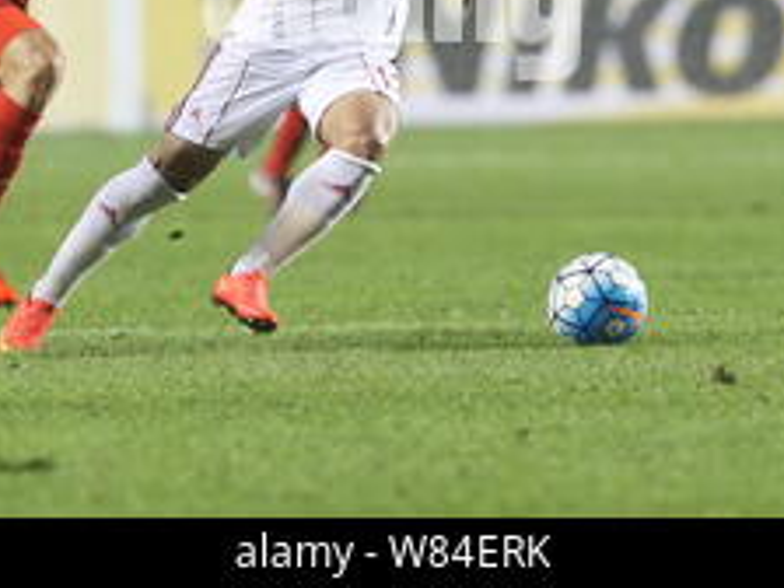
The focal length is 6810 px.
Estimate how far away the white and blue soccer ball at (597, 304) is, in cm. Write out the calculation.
Edge pixels: (546, 298), (649, 298)
Real span ≈ 28.0 cm
Span in pixels = 649 - 546 = 103 px
Distance from the camera = focal length · real span / span in pixels = 6810 · 28.0 / 103 = 1851.3 cm
